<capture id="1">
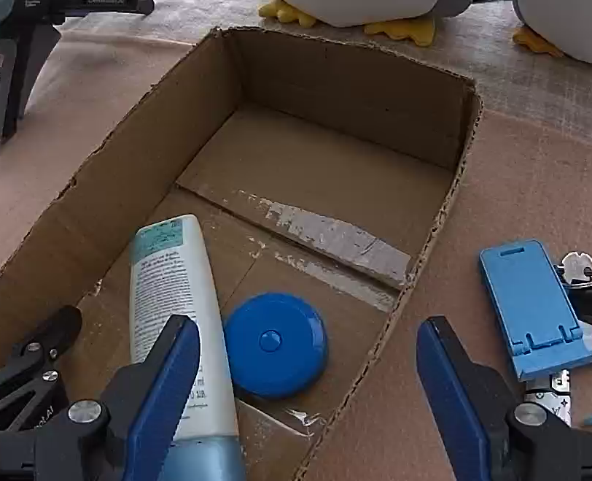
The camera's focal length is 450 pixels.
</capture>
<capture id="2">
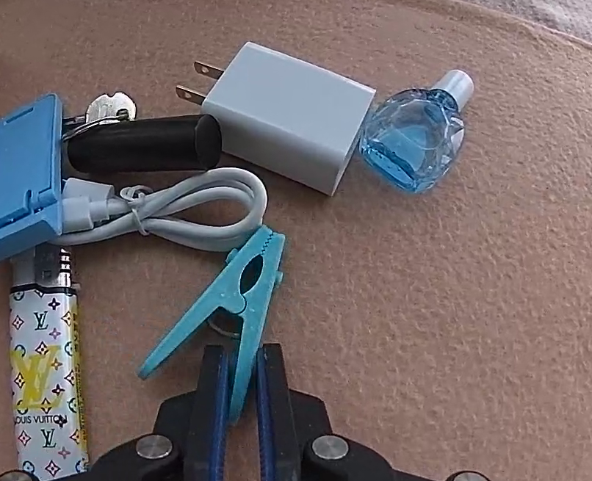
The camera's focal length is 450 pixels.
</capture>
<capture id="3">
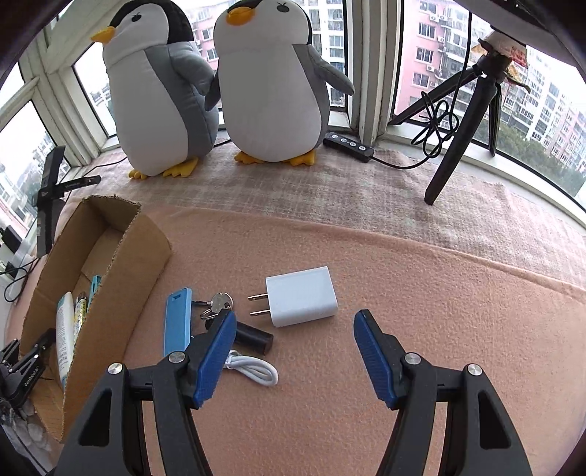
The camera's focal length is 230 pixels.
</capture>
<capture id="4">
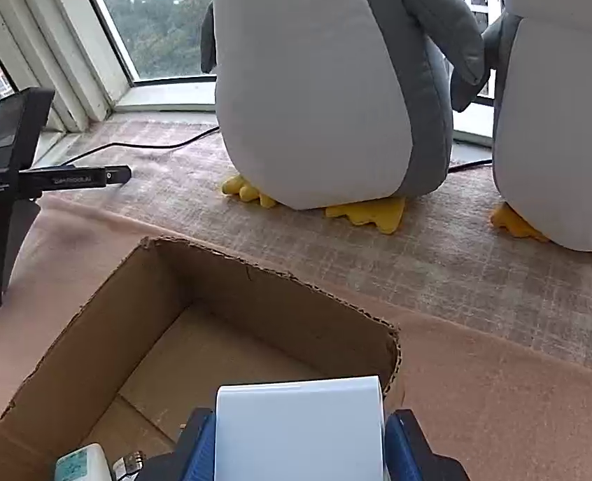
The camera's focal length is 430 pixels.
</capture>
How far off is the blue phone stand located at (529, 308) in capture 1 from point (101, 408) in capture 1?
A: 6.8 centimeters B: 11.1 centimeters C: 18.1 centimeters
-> C
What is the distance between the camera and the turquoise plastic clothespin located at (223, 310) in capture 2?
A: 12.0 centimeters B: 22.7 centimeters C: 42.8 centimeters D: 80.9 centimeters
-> A
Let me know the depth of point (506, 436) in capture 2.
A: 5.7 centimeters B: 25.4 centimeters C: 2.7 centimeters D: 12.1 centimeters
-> D
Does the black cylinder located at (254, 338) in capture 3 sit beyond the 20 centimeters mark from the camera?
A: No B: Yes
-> A
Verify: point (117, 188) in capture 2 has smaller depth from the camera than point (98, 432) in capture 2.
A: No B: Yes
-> A
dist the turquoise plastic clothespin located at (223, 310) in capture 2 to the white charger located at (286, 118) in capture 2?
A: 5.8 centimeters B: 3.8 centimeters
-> A
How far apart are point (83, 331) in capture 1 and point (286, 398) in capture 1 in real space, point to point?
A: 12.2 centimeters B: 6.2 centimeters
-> A
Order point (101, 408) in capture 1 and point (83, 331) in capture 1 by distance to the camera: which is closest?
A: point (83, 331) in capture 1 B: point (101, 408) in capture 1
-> B
